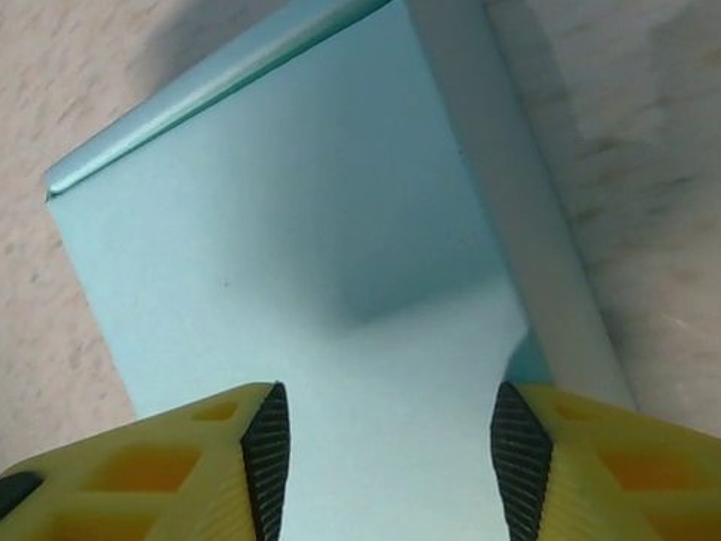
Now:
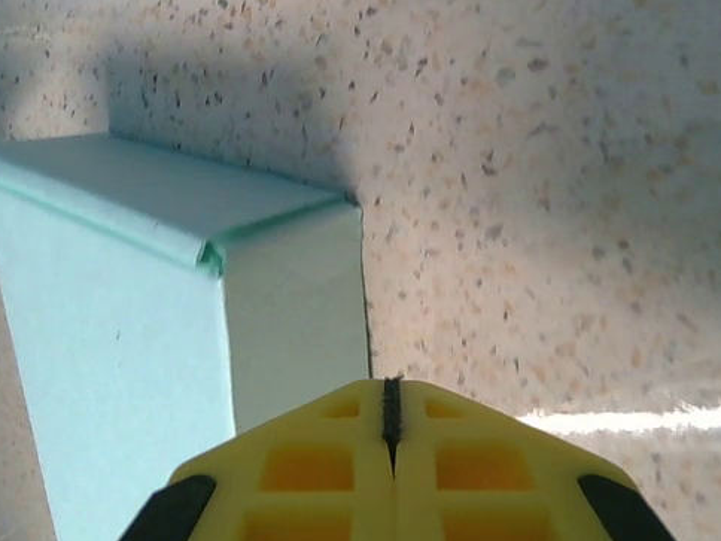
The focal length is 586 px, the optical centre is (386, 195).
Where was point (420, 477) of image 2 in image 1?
on the gripper
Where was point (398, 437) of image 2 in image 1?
on the gripper
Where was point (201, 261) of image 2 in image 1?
moved
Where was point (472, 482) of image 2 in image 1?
on the gripper
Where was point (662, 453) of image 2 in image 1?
out of view
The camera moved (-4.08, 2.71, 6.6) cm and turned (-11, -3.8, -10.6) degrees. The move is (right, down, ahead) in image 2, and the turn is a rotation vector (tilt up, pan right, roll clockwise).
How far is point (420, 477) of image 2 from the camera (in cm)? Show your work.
Match in image 1: it moves with the camera, so can't triangulate
Estimated depth ≈ 6.2 cm
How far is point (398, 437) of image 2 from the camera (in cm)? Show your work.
Match in image 1: it moves with the camera, so can't triangulate
Estimated depth ≈ 7.0 cm
